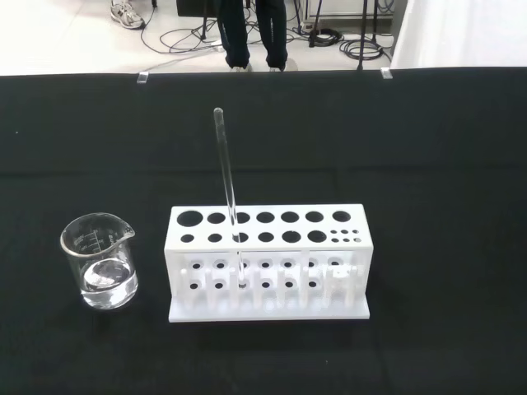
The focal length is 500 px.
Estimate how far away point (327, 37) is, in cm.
306.7
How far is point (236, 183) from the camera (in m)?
0.771
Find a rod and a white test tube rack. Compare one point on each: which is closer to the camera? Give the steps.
Rod: at (218, 113), depth ≈ 45.5 cm
White test tube rack: at (306, 254), depth ≈ 55.0 cm
Depths: 45.5 < 55.0
Closer to the camera: rod
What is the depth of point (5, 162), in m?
0.809
